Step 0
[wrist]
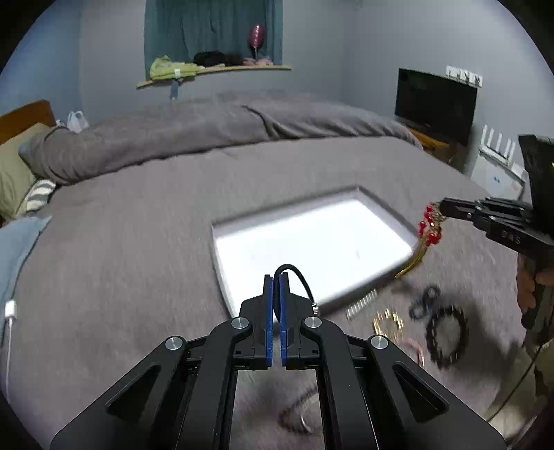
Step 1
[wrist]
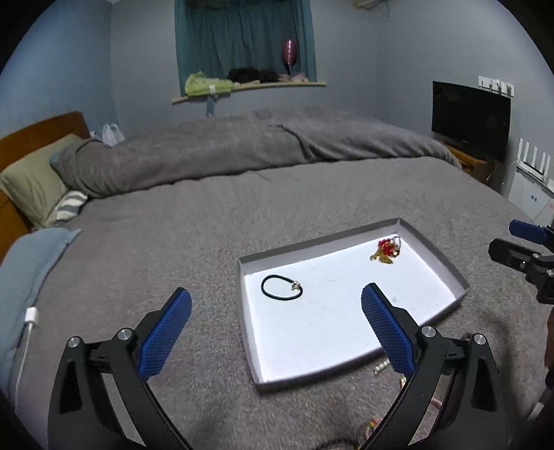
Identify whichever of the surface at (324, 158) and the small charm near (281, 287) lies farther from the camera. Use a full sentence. Ranking the surface at (324, 158) and the small charm near (281, 287) by depth, the farther comes out as the surface at (324, 158).
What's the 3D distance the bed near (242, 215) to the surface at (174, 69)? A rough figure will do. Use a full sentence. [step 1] Taking depth into account, the bed near (242, 215) and the surface at (174, 69) are 83 in apart.
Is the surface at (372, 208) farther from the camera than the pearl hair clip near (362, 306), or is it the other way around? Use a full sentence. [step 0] Between the surface at (372, 208) and the pearl hair clip near (362, 306), the one lying at greater depth is the surface at (372, 208).
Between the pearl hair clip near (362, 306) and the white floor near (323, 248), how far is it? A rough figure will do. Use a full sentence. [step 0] A straight line from the white floor near (323, 248) to the pearl hair clip near (362, 306) would be 4 in long.
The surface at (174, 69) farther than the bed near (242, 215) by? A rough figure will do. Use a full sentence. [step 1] The depth of the surface at (174, 69) exceeds that of the bed near (242, 215) by 41 in.
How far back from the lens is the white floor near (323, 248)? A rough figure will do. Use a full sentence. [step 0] Relative to the camera, the white floor near (323, 248) sits at a depth of 13 in.
